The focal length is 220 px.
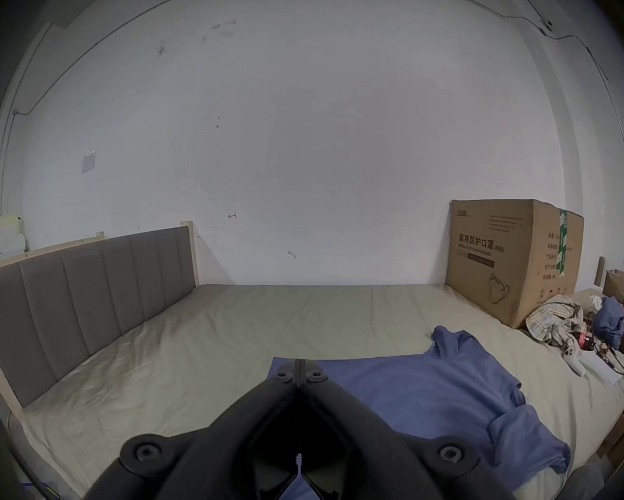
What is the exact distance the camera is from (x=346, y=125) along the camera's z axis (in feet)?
3.524

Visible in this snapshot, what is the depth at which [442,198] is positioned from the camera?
1122mm

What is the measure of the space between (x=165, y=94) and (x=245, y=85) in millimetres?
601

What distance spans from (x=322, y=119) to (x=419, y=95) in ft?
2.028

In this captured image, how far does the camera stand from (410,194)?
1.127 meters

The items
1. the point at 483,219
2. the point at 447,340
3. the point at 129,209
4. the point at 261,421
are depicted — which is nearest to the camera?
the point at 261,421

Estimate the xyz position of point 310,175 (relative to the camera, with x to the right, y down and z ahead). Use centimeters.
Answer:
(-0.3, -39.3, 112.9)

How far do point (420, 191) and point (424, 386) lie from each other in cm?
101.7

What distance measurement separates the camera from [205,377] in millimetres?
444

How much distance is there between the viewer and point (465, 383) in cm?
38.5

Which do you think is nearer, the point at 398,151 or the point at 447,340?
the point at 447,340

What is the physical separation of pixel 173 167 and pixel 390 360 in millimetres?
1465

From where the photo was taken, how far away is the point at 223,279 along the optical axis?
1.232m

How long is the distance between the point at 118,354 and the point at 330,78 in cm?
158.7

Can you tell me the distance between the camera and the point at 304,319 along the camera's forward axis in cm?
79.3

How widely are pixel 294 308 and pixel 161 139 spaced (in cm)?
133.0

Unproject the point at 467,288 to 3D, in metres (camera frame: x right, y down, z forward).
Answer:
(0.812, 0.186, 0.959)

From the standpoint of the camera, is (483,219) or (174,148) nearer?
(483,219)

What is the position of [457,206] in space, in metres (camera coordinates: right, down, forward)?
(0.818, -0.256, 1.068)

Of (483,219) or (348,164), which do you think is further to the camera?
(348,164)

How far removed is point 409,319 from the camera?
0.767 m

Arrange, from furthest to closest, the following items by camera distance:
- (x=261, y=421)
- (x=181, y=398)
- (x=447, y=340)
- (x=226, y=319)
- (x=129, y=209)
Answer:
(x=129, y=209) → (x=226, y=319) → (x=447, y=340) → (x=181, y=398) → (x=261, y=421)

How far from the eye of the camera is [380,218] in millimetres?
1156
